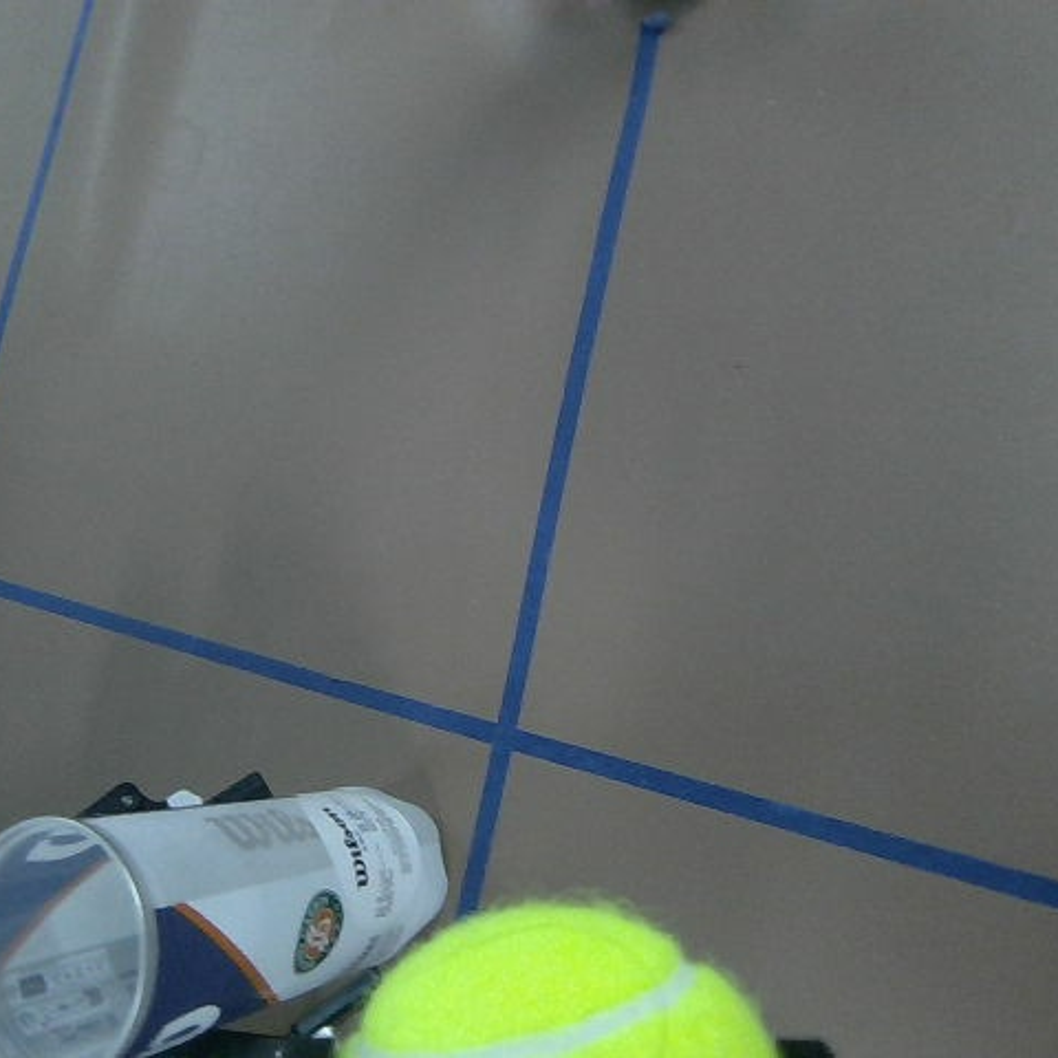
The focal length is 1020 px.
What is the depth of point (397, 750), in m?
0.490
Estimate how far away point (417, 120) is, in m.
0.549
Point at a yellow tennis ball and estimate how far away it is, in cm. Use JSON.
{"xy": [534, 979], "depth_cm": 14.6}
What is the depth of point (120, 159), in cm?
63.7
